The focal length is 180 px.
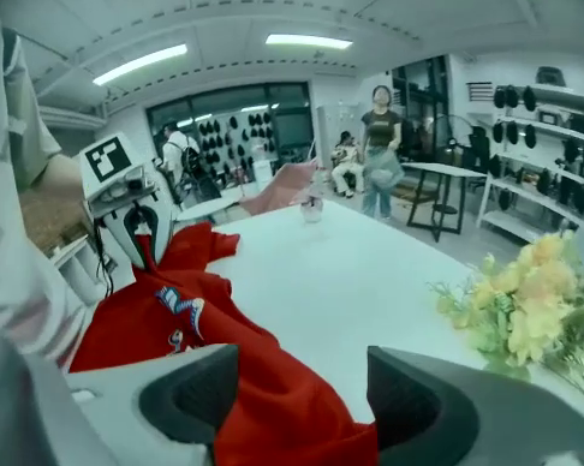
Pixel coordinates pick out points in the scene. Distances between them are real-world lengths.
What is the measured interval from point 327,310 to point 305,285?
5.9 cm

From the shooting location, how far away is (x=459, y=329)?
136 millimetres

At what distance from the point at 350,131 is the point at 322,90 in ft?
3.769

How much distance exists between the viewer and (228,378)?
0.069 m

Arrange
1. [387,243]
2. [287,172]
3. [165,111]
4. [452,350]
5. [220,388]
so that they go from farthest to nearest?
[165,111], [287,172], [387,243], [452,350], [220,388]

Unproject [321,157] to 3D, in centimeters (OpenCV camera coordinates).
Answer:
(68.8, -180.8, 423.2)

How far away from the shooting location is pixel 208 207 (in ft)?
4.710

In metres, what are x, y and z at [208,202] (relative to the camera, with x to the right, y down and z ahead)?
(-0.764, -0.293, 1.604)

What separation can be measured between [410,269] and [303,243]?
20.7cm

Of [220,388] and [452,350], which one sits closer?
[220,388]

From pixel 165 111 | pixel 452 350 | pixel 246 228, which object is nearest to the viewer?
pixel 452 350

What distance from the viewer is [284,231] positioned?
1.438ft

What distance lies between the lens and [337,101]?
3.783 metres

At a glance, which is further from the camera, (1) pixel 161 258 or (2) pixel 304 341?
(1) pixel 161 258

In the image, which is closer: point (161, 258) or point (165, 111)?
point (161, 258)

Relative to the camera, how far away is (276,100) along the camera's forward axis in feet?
12.383

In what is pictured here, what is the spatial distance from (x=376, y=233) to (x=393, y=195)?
3403 millimetres

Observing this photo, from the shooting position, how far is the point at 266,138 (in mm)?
4008

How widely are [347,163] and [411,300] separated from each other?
144.65 inches

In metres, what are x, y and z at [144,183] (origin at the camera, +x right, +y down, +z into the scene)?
(-0.207, -0.076, 0.219)

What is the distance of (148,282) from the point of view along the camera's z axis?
19.9cm

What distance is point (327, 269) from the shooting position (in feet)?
0.926

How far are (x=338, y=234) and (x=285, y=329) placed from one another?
243mm
